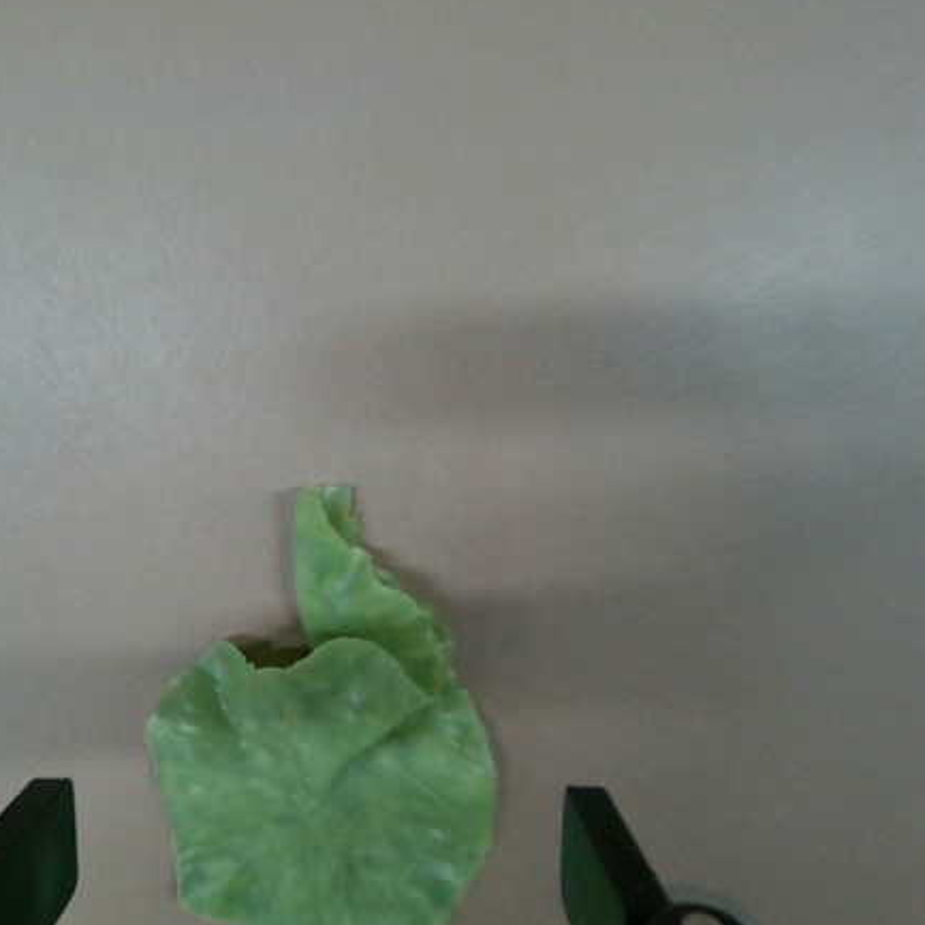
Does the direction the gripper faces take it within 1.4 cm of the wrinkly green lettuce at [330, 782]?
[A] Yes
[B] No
[B]
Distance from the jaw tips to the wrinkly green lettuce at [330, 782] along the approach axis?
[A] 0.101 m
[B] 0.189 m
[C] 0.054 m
[A]
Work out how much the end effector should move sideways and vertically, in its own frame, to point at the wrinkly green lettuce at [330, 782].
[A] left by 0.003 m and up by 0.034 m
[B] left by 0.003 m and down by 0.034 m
[B]
